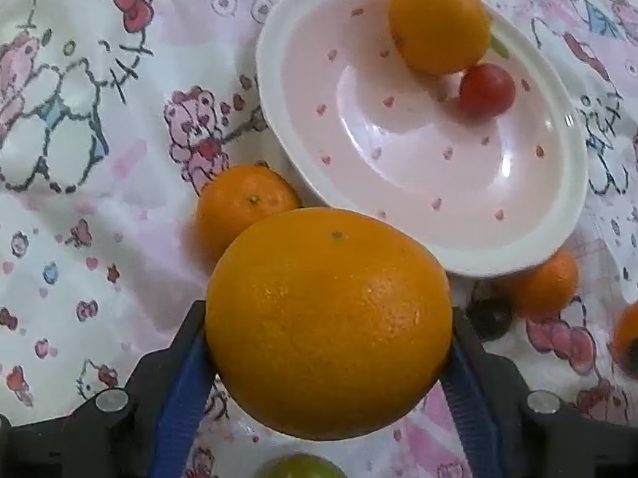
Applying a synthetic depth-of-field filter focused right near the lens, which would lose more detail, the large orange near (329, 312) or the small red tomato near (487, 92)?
the small red tomato
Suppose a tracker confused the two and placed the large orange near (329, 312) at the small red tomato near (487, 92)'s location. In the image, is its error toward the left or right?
right
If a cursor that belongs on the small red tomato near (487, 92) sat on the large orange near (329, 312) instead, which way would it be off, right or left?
left
